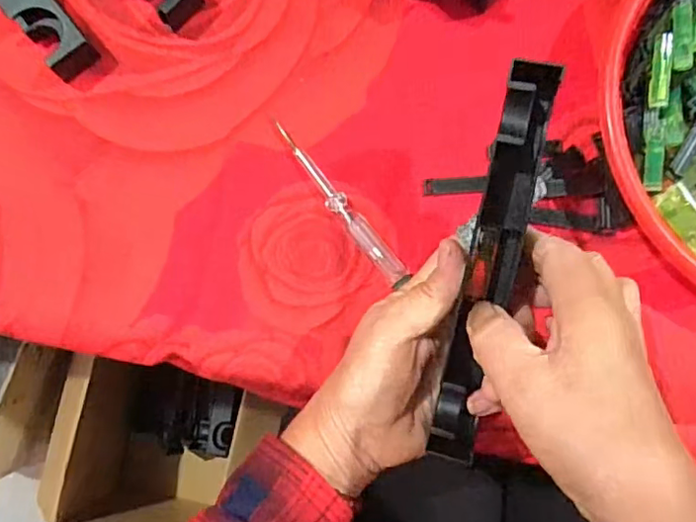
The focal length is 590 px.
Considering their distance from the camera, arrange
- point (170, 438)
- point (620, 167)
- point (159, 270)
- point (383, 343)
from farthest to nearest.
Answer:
point (170, 438) > point (159, 270) > point (620, 167) > point (383, 343)

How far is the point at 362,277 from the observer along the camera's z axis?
1.179 ft

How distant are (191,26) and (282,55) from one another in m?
0.07

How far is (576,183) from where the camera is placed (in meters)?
0.36

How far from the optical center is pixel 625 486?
21.5 cm

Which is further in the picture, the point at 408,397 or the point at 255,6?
the point at 255,6

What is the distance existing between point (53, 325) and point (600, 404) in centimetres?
31.6

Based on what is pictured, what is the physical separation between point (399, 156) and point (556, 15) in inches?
5.46

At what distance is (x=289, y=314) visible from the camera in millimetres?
360

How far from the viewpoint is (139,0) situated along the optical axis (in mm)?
391

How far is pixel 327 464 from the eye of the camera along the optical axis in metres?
0.31

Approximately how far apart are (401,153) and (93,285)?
211mm

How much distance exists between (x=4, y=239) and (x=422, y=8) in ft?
1.01

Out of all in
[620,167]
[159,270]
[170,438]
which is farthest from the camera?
[170,438]

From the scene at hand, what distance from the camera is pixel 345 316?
35.7cm

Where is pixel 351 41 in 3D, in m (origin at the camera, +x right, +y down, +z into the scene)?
(0.002, -0.142, 0.381)

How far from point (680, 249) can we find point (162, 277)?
304mm

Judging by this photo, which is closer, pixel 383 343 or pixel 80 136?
pixel 383 343

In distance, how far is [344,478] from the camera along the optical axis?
0.31 m

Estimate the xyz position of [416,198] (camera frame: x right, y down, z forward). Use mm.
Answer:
(43, -39, 368)

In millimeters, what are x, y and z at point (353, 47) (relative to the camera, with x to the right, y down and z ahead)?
(4, -138, 380)

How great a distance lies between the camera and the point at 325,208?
0.37 m

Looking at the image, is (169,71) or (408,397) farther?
(169,71)
